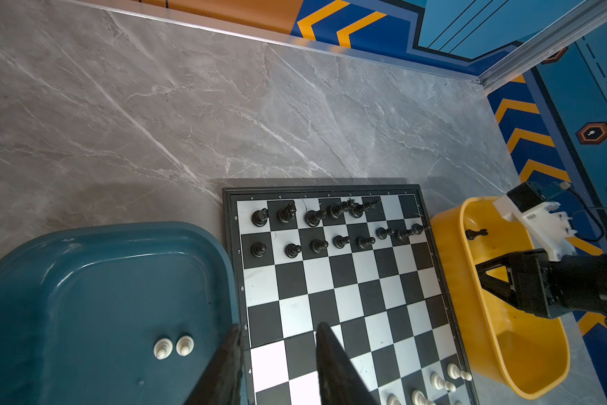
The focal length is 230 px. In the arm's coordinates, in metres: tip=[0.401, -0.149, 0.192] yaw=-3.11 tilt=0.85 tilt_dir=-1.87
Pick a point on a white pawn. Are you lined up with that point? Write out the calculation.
White pawn: pixel (455, 373)
Going straight down, the gripper lands at: (230, 313)
Error right in the picture ≈ 0.301 m
Error up in the picture ≈ -0.081 m
Picture right, in the arm's axes = (cos(yaw), sin(yaw)) = (cos(-3.11), sin(-3.11)) = (-1.000, -0.032)
Picture up, in the arm's axes = (-sin(yaw), cos(yaw)) = (0.032, -1.000)
Move = error right × picture right + error up × picture up = 0.301 × (-1.000, -0.032) + (-0.081) × (0.032, -1.000) = (-0.304, 0.071) m
Goal = tip + move = (0.401, -0.149) + (-0.304, 0.071) = (0.097, -0.078) m
Distance to move = √((-0.304)² + 0.071²) = 0.312 m
Lined up (within 0.02 m)? 0.312 ≥ 0.02, so no
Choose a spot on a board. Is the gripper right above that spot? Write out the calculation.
Board: pixel (375, 290)
Going straight down, the gripper lands at: (230, 313)
Error right in the picture ≈ 0.192 m
Error up in the picture ≈ 0.015 m
Picture right, in the arm's axes = (cos(yaw), sin(yaw)) = (cos(-3.11), sin(-3.11)) = (-1.000, -0.032)
Picture up, in the arm's axes = (-sin(yaw), cos(yaw)) = (0.032, -1.000)
Move = error right × picture right + error up × picture up = 0.192 × (-1.000, -0.032) + 0.015 × (0.032, -1.000) = (-0.192, -0.021) m
Goal = tip + move = (0.401, -0.149) + (-0.192, -0.021) = (0.209, -0.170) m
Distance to move = √((-0.192)² + (-0.021)²) = 0.193 m
Lined up (within 0.02 m)? 0.193 ≥ 0.02, so no
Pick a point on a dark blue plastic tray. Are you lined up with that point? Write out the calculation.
Dark blue plastic tray: pixel (70, 310)
Going straight down, the gripper lands at: (230, 313)
Error right in the picture ≈ -0.130 m
Error up in the picture ≈ 0.001 m
Picture right, in the arm's axes = (cos(yaw), sin(yaw)) = (cos(-3.11), sin(-3.11)) = (-1.000, -0.032)
Picture up, in the arm's axes = (-sin(yaw), cos(yaw)) = (0.032, -1.000)
Move = error right × picture right + error up × picture up = -0.130 × (-1.000, -0.032) + 0.001 × (0.032, -1.000) = (0.130, 0.003) m
Goal = tip + move = (0.401, -0.149) + (0.130, 0.003) = (0.531, -0.146) m
Distance to move = √(0.130² + 0.003²) = 0.130 m
Lined up (within 0.02 m)? 0.130 ≥ 0.02, so no
